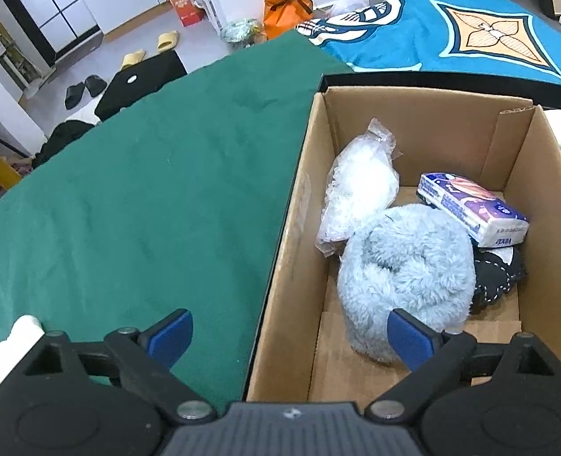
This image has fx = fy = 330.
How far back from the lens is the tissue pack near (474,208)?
Approximately 173 mm
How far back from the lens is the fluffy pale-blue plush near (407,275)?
Approximately 152 mm
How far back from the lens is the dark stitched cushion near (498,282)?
Approximately 165 mm
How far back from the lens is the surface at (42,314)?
Approximately 310 mm
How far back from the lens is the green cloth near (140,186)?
Approximately 361 mm
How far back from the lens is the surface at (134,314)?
Approximately 277 mm
